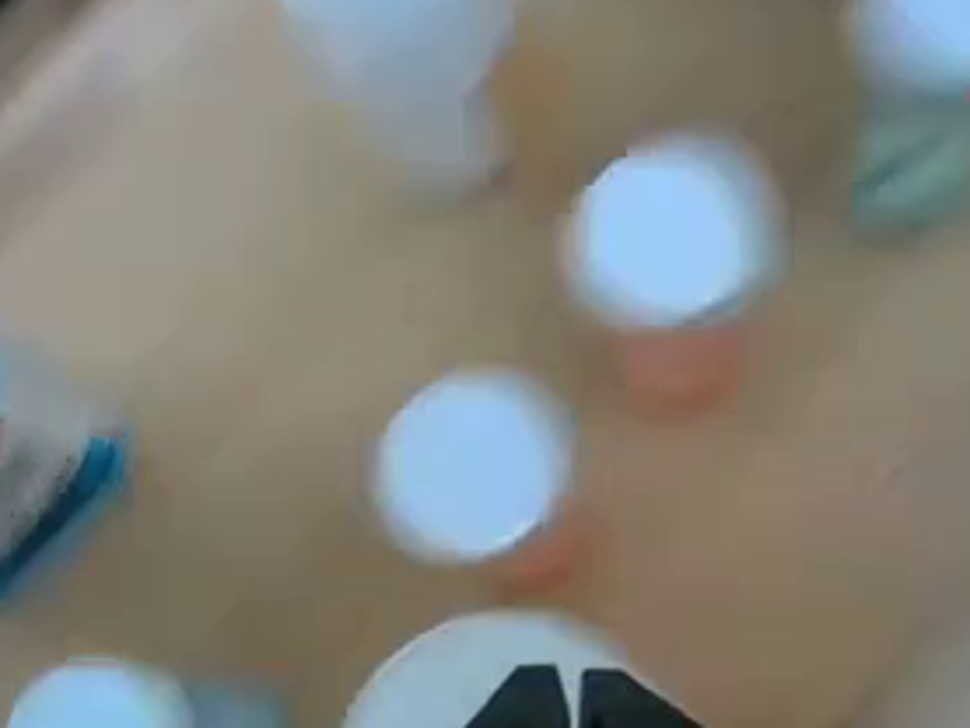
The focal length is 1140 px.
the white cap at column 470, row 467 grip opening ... 2.9 cm
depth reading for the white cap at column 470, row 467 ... 16.8 cm
